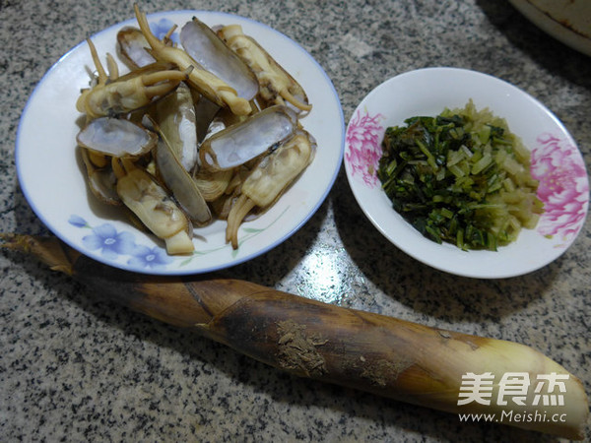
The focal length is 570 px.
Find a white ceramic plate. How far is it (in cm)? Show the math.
Position in the image: (107, 223)
Endpoints: (19, 173), (341, 147)
Span in pixels = √((341 - 19)² + (173 - 147)²) = 323 px
True span ≈ 19.6 cm
Distance = focal length · true span / span in pixels = 570 · 19.6 / 323 = 34.6 cm
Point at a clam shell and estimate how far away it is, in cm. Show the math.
Position in the image: (247, 139)
Endpoints: (201, 161), (295, 115)
Span in pixels = √((295 - 201)² + (161 - 115)²) = 105 px
True span ≈ 6.5 cm
Distance = focal length · true span / span in pixels = 570 · 6.5 / 105 = 35.3 cm
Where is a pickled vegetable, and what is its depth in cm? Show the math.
Position in the image: (461, 177)
Endpoints: (384, 138), (536, 219)
Span in pixels = √((536 - 384)² + (219 - 138)²) = 172 px
True span ≈ 11.3 cm
Distance = focal length · true span / span in pixels = 570 · 11.3 / 172 = 37.4 cm
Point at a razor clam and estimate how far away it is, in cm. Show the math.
Position in the image: (270, 179)
Endpoints: (226, 240), (309, 134)
Span in pixels = √((309 - 226)² + (240 - 134)²) = 135 px
True span ≈ 8.3 cm
Distance = focal length · true span / span in pixels = 570 · 8.3 / 135 = 35.0 cm
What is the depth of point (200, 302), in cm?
32.9
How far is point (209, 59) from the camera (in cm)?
37.0
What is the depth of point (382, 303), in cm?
37.2
